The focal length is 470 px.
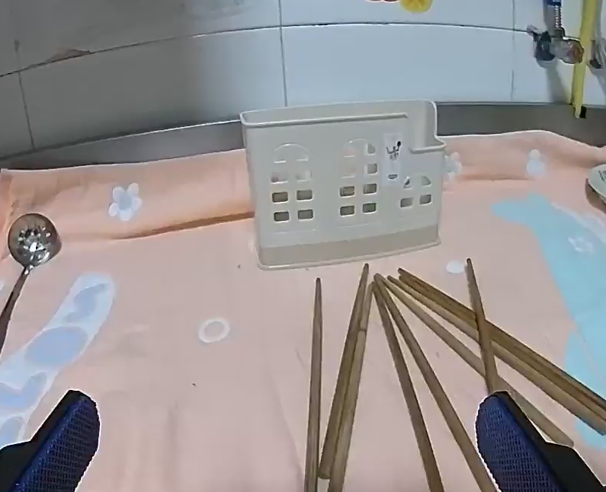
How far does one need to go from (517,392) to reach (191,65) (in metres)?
0.482

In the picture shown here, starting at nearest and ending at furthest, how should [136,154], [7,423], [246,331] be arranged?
[7,423] → [246,331] → [136,154]

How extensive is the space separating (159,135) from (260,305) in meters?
0.258

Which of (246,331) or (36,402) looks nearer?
(36,402)

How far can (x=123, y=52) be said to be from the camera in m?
0.497

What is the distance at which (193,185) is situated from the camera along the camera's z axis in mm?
541

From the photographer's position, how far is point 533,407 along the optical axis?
0.881ft

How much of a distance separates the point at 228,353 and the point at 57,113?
0.388 m

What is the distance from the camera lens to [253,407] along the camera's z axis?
291 millimetres

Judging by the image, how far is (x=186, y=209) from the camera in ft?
1.774

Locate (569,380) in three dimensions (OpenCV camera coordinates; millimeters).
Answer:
(190, 93, 285)

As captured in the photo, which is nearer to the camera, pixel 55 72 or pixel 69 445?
pixel 69 445

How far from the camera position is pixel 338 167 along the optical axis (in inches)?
16.36

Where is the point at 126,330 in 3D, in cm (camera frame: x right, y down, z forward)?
(-14.9, 7.1, 37.2)

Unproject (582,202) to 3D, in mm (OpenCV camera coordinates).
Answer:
(390, -64, 571)

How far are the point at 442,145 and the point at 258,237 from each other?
0.200 meters

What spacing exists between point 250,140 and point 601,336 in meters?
0.343

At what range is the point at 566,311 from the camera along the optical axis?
0.362 m

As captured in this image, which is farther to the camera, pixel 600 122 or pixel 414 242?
pixel 600 122

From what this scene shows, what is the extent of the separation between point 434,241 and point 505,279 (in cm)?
9.3

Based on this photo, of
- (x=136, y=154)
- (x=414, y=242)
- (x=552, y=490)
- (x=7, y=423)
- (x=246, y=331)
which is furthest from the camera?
(x=136, y=154)

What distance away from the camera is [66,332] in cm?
37.0

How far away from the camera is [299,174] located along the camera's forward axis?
0.415 m
